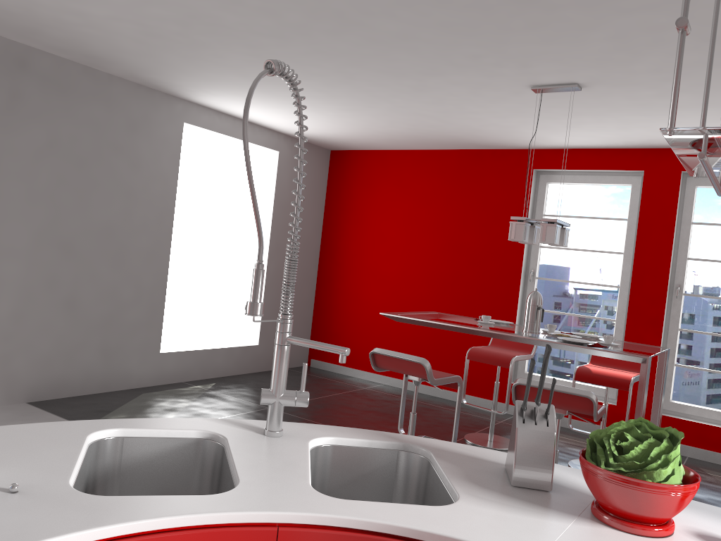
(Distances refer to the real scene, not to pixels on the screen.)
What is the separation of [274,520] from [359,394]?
16.9 ft

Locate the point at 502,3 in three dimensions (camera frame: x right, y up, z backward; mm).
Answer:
(659, 1238, -2900)

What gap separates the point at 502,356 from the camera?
15.8ft

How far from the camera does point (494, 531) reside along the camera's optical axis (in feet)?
3.79

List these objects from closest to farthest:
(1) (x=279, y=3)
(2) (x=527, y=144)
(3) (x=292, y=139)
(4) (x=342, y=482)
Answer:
1. (4) (x=342, y=482)
2. (1) (x=279, y=3)
3. (2) (x=527, y=144)
4. (3) (x=292, y=139)

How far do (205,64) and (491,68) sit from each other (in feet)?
6.60

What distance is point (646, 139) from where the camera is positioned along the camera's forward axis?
17.1 feet

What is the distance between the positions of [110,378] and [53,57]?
2.58 meters

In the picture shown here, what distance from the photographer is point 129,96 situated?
5.15m

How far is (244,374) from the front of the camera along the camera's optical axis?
21.7 feet

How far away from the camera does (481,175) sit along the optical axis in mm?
6388

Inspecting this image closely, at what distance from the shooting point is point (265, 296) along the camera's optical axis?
267 inches

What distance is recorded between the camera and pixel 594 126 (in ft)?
16.3

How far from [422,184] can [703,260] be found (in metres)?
2.80

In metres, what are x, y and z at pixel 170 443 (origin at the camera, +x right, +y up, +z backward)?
(-0.47, -0.43, -1.55)

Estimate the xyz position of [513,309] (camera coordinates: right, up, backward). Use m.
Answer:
(1.50, -0.38, -6.13)

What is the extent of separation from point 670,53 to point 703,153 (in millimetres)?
2666

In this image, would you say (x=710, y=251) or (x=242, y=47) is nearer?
(x=242, y=47)

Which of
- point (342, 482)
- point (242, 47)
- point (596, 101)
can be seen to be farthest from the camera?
point (596, 101)

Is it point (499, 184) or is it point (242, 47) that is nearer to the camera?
point (242, 47)

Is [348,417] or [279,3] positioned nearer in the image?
[279,3]

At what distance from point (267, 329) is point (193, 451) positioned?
5324 millimetres

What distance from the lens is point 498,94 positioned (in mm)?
4380
